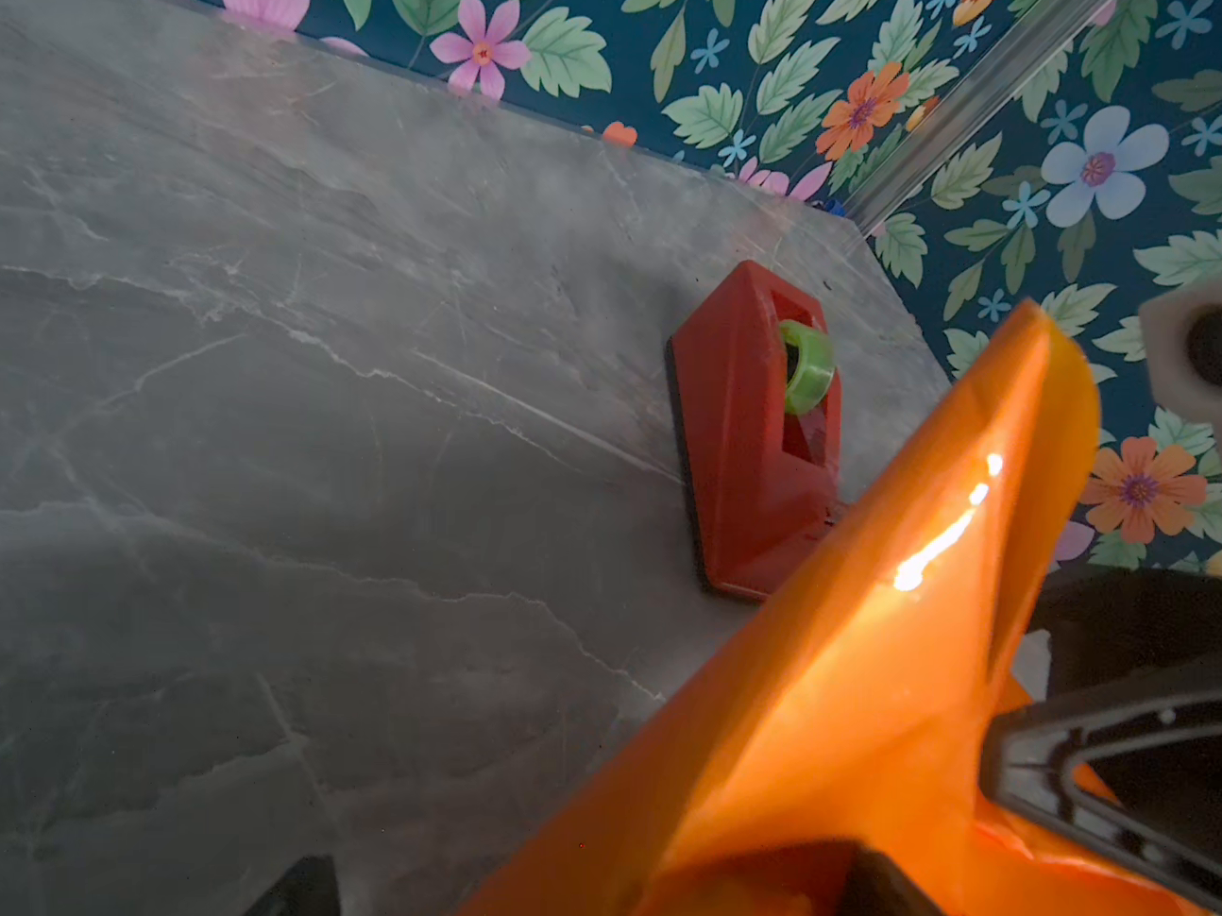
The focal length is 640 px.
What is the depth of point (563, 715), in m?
0.234
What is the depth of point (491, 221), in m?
0.335
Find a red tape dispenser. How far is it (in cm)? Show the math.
Location: (755, 437)
Edge pixels: (676, 442), (842, 419)
Span in the image = sqrt((842 - 676)^2 + (442 - 419)^2) = 168 px
Real span: about 8.3 cm
Depth = focal length * real span / span in the image = 640 * 8.3 / 168 = 31.6 cm
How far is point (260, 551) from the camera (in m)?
0.201
